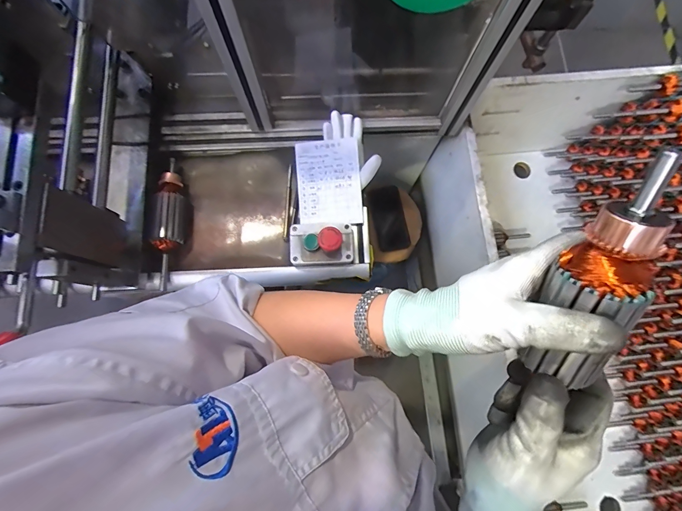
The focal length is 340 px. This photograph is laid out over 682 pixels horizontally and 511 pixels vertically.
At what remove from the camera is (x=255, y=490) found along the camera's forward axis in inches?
7.62

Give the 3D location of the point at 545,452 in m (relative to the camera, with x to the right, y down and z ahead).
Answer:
(0.136, 0.131, 0.226)

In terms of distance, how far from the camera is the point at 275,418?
0.221m

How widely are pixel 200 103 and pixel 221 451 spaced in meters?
0.640

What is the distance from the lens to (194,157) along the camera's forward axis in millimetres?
623

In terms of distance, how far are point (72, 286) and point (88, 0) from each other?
425mm

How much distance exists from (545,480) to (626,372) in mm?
817

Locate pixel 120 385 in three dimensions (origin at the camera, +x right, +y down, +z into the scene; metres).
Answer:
(-0.125, 0.073, 0.192)

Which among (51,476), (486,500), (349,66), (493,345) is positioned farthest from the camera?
(349,66)

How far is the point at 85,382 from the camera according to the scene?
18.4cm

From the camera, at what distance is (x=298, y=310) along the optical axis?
1.100 ft

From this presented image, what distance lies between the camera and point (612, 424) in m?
0.839

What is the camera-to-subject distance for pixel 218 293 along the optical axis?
343mm

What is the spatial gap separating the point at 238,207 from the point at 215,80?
0.820 feet

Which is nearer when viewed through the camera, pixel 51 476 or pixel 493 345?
pixel 51 476

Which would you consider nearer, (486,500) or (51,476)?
(51,476)

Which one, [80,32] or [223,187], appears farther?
[223,187]

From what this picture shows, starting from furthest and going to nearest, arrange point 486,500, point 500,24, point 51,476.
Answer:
1. point 500,24
2. point 486,500
3. point 51,476

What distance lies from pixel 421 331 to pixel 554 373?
89mm

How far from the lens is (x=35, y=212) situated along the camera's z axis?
1.183 feet

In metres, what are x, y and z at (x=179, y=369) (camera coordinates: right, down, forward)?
(-0.104, 0.074, 0.220)

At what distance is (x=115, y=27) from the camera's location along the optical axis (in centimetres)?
54.7

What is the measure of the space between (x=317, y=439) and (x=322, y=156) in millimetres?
466
